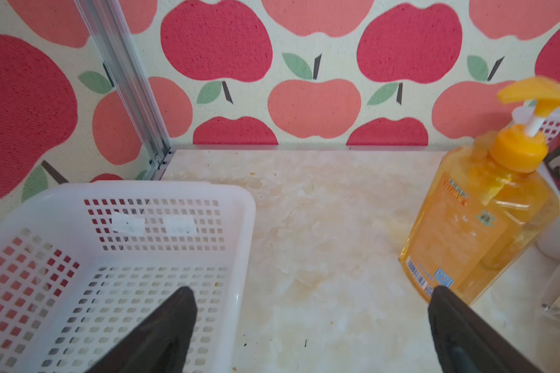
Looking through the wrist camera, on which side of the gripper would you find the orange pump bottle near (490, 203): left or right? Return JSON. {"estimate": "right"}
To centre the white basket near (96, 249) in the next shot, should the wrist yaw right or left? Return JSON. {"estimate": "left"}
